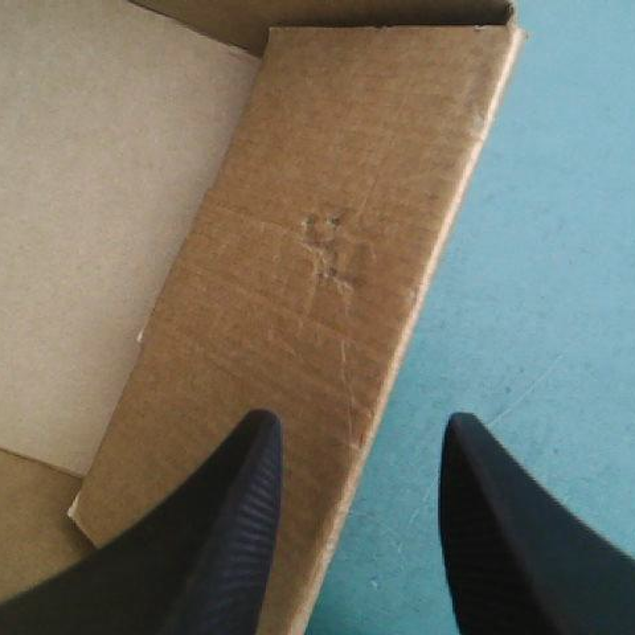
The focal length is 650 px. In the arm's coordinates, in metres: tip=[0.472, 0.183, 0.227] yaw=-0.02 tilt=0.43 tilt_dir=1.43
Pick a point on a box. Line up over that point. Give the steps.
Box: at (28, 257)
Where the gripper would land: (354, 438)
Error right in the image ≈ -0.117 m
Error up in the image ≈ 0.049 m
Image right, in the arm's axes = (cos(yaw), sin(yaw)) = (cos(-0.02), sin(-0.02)) = (1.000, -0.020)
Image up, in the arm's axes = (-sin(yaw), cos(yaw)) = (0.020, 1.000)
Move = error right × image right + error up × image up = -0.117 × (1.000, -0.020) + 0.049 × (0.020, 1.000) = (-0.116, 0.051) m
New position = tip + move = (0.472, 0.183) + (-0.116, 0.051) = (0.356, 0.234) m
Distance to move = √((-0.116)² + 0.051²) = 0.127 m
Lined up to begin with (within 0.02 m)? 0.127 ≥ 0.02, so no
